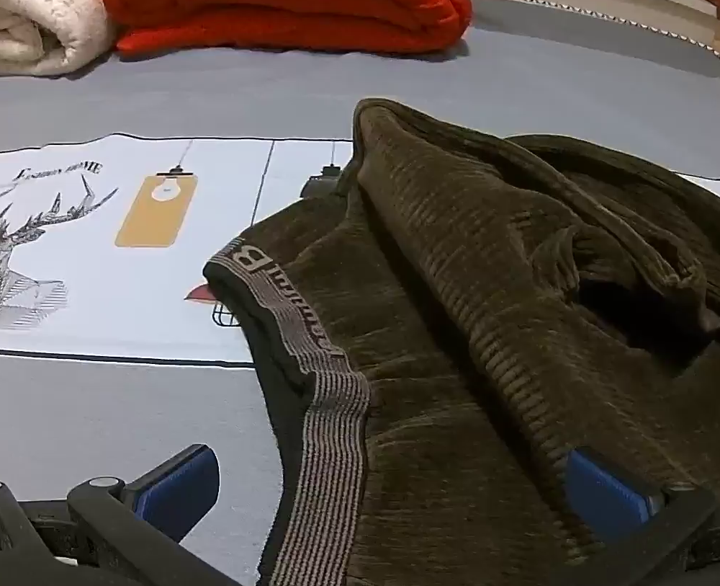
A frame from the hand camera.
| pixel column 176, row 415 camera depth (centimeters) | 33.2 |
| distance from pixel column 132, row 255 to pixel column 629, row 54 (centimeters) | 106.3 |
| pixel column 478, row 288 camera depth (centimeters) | 32.2 |
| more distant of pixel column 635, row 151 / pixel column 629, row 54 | pixel column 629, row 54 |
